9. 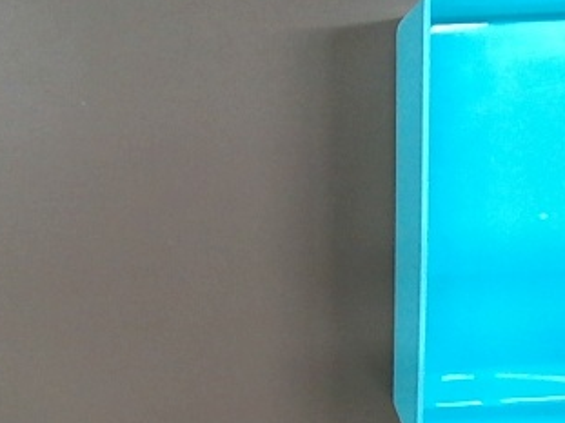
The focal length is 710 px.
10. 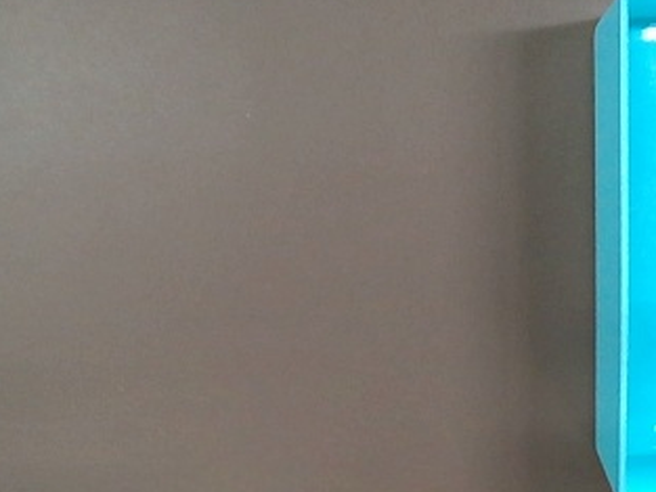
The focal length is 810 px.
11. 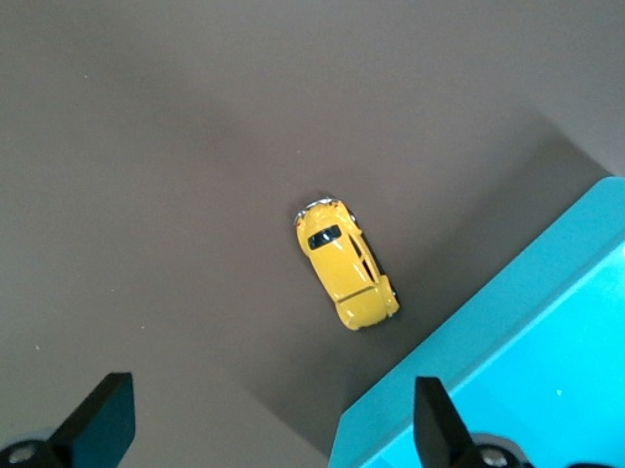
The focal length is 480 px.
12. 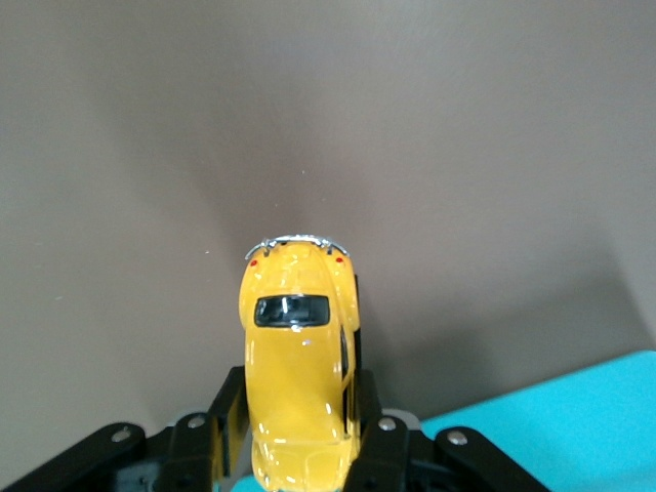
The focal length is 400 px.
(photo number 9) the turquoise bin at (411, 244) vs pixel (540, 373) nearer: the turquoise bin at (411, 244)
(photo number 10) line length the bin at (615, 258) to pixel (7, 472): 0.449 meters
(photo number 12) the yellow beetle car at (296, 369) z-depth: 0.139 meters
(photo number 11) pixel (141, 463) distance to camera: 0.468 meters
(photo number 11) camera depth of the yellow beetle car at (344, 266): 0.357 meters
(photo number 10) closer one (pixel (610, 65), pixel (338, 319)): pixel (610, 65)
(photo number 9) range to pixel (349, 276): 0.544 meters
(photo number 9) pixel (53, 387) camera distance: 0.532 meters
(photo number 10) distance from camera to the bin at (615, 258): 0.478 meters
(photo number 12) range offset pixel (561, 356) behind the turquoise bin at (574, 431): 0.047 meters
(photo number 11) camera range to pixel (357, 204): 0.375 meters
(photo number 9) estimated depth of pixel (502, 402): 0.567 meters
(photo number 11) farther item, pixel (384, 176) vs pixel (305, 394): pixel (305, 394)
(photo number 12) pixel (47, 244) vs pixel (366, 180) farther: pixel (47, 244)
